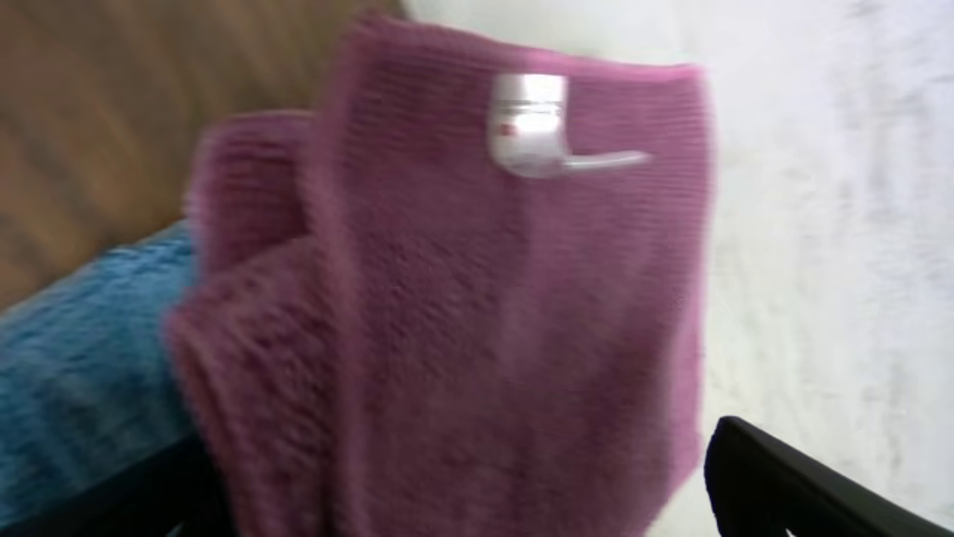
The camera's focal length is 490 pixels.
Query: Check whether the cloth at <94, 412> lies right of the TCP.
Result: no
